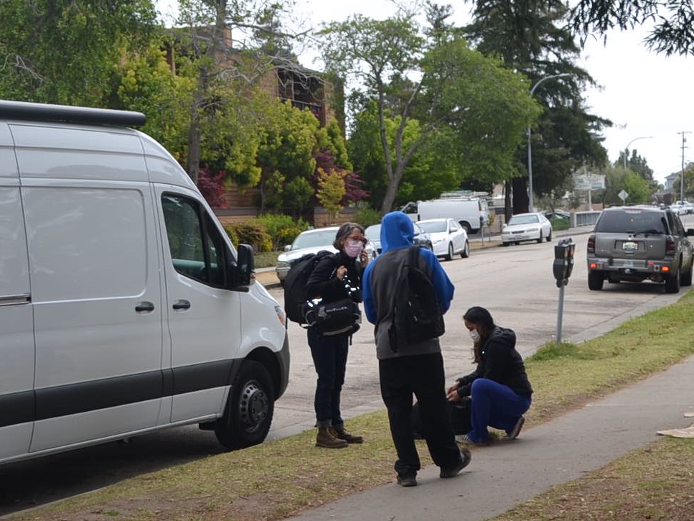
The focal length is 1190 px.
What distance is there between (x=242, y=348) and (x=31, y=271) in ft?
7.80

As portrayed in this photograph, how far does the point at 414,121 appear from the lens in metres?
60.2

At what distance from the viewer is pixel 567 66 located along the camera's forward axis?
77503mm

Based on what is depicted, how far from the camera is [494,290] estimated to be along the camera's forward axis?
2585cm

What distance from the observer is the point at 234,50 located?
104ft

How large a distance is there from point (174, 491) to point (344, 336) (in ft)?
6.92

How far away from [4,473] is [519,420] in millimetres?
4084

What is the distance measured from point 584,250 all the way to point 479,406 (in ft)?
119

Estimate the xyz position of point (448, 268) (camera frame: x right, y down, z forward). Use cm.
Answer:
(296, 23, 3460)

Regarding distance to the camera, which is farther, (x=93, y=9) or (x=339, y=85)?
(x=339, y=85)

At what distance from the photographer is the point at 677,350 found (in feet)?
50.7

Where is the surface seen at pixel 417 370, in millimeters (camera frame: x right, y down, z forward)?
(450, 703, 7620)

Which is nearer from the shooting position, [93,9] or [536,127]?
[93,9]

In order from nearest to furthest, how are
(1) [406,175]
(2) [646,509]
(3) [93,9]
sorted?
(2) [646,509] < (3) [93,9] < (1) [406,175]

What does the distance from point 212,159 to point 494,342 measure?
34.6 m

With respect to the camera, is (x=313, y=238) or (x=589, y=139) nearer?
(x=313, y=238)

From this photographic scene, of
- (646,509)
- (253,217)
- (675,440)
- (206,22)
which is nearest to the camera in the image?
(646,509)

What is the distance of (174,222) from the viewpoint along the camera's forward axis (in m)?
9.46

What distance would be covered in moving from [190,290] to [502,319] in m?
11.6

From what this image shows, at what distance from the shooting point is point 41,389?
804 centimetres

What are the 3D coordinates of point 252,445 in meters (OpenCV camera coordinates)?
(-0.78, 1.55, 10.06)

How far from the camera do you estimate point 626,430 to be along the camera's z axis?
963cm

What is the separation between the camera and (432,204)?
178 feet
